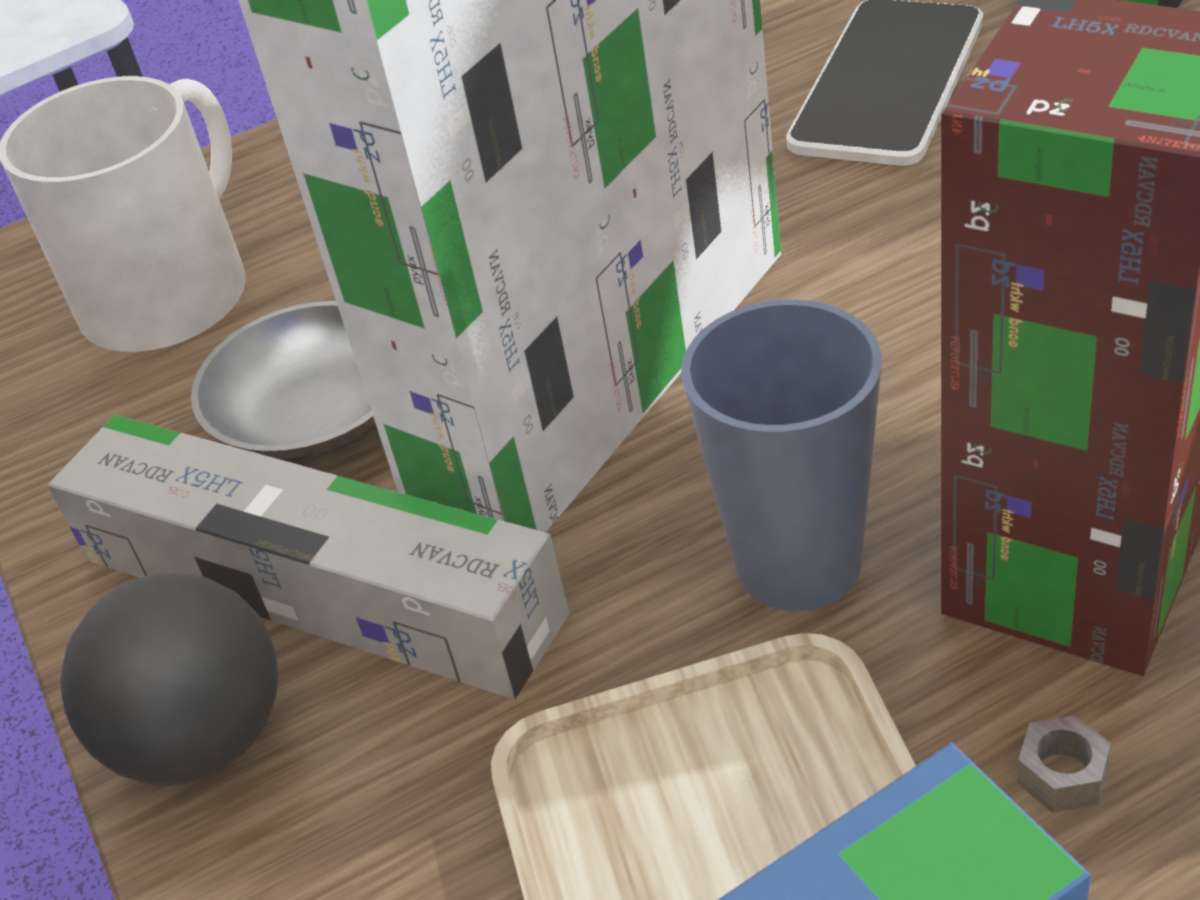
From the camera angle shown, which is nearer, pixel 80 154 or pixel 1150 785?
pixel 1150 785

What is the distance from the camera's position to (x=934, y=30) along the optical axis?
85.1 cm

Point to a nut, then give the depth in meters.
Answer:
[1071, 744], 0.530 meters

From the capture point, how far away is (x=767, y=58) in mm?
870

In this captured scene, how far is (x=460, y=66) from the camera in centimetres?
50.9

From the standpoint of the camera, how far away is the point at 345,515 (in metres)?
0.599

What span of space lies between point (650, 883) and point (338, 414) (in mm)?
272

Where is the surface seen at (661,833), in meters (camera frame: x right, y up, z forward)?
(0.020, -0.125, 0.532)

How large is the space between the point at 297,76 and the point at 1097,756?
1.077 feet

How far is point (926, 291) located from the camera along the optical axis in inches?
28.09

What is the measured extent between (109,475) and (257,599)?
0.253 ft

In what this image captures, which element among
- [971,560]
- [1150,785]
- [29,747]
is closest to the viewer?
[1150,785]

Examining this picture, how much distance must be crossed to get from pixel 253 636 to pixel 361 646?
0.201ft

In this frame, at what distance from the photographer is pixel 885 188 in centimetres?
77.2

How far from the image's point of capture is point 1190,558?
583 millimetres

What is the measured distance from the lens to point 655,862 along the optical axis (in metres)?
0.524

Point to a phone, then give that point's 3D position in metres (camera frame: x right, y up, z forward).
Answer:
[886, 82], at (0.144, 0.184, 0.822)

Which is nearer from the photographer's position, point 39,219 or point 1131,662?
point 1131,662

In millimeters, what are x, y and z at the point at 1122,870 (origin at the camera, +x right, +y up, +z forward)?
(160, -129, 502)
